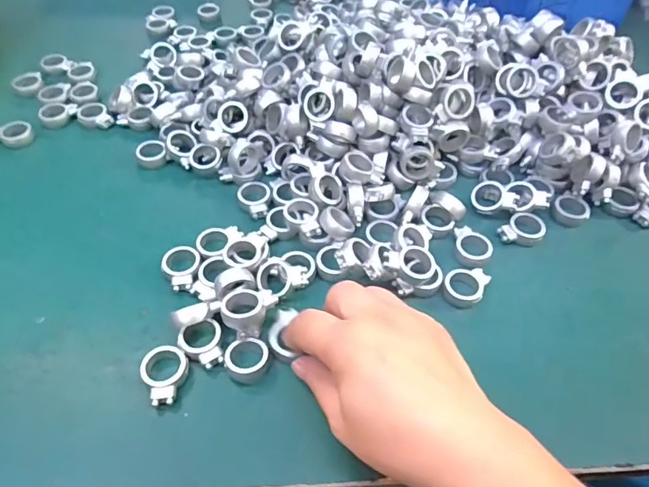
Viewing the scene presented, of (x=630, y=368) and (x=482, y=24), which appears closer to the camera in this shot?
(x=630, y=368)

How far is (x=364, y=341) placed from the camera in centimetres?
22.5

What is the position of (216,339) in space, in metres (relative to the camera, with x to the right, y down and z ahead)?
(-0.065, 0.058, 0.291)

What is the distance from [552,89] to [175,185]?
0.314 meters

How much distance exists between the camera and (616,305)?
31.9cm

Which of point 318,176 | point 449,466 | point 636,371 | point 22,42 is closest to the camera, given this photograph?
point 449,466

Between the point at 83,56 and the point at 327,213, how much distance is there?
0.339m

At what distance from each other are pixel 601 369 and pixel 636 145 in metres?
0.188

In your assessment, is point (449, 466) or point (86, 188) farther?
point (86, 188)

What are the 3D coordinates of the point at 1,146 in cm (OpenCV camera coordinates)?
(-27.3, -8.2, 40.7)

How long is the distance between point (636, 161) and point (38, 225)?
0.457m

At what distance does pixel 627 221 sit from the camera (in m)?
0.371

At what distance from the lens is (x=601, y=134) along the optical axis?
0.391 metres

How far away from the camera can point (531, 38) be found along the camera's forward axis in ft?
1.341

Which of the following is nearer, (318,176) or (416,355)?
(416,355)

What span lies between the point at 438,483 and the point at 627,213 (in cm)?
27.9

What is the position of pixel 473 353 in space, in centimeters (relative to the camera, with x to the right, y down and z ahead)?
(9.2, 6.8, 30.0)

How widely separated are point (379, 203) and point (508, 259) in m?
0.101

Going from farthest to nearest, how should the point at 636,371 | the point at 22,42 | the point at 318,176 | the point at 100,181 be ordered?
the point at 22,42
the point at 100,181
the point at 318,176
the point at 636,371

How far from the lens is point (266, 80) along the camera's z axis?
0.406 m

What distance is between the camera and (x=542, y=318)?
314 mm

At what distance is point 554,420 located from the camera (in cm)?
27.7

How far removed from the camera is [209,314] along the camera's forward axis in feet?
0.958
